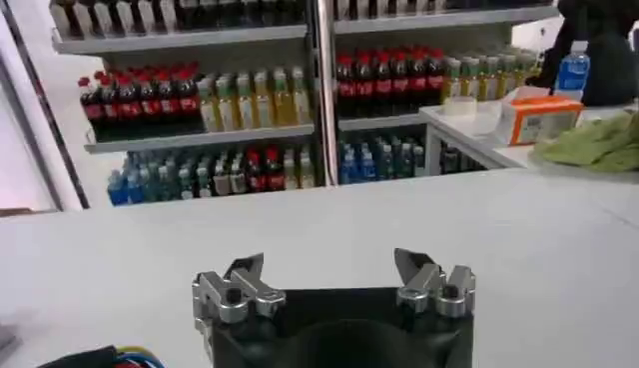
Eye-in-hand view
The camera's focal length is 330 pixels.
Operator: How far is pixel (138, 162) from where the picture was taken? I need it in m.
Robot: approximately 1.50m
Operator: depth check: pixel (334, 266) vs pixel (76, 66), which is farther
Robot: pixel (76, 66)
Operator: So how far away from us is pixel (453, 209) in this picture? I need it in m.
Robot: approximately 0.51m
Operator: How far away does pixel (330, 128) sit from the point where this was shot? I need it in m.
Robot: approximately 1.20m
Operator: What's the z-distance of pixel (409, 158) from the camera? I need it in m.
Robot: approximately 1.41m
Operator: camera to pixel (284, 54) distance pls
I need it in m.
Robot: approximately 1.52m
